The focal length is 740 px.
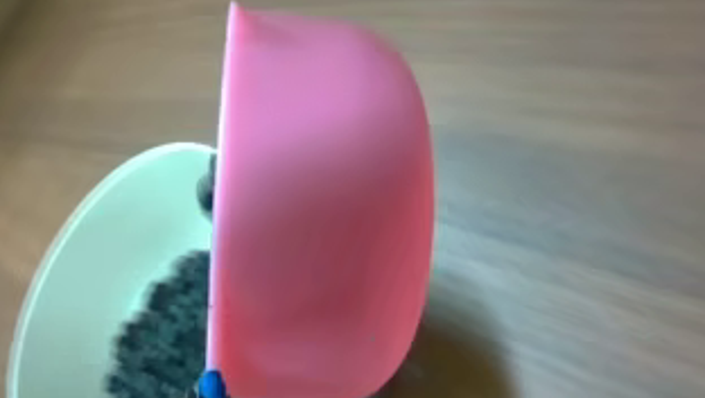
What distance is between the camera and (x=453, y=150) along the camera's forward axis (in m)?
0.393

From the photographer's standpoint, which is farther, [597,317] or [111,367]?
[111,367]

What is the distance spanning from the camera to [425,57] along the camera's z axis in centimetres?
43.5

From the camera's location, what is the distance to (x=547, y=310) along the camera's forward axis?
0.326m

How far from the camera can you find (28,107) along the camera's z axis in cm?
77.9

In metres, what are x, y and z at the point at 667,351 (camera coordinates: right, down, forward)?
(0.113, 0.055, 0.293)

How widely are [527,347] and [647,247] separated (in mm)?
62

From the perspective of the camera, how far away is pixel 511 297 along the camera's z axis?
33.8 cm

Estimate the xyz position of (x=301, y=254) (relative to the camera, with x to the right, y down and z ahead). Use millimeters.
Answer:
(-8, 9, 116)

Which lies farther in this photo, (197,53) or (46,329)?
(197,53)

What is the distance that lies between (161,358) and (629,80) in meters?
0.259

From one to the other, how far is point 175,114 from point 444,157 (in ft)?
0.877

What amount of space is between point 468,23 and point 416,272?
1.064ft

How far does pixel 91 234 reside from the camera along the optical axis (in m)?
0.392

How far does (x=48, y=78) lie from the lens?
77.8cm

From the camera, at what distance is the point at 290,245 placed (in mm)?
116

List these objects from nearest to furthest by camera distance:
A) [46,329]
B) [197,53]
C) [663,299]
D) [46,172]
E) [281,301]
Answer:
[281,301]
[663,299]
[46,329]
[197,53]
[46,172]

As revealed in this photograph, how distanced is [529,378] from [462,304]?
0.152ft

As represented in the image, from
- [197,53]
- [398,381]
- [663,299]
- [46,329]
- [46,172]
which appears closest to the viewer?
[663,299]

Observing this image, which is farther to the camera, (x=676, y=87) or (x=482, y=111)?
(x=482, y=111)

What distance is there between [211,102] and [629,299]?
0.342m

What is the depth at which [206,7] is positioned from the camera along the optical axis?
0.622m

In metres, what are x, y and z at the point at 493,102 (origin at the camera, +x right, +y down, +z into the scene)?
(0.070, -0.050, 0.391)
